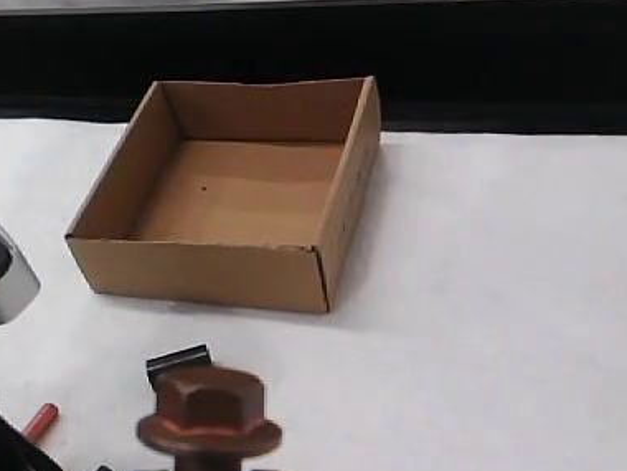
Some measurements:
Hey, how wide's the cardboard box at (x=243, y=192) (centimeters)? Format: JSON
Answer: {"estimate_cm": 15.4}
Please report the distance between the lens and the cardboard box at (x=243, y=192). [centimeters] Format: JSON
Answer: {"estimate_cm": 50.7}
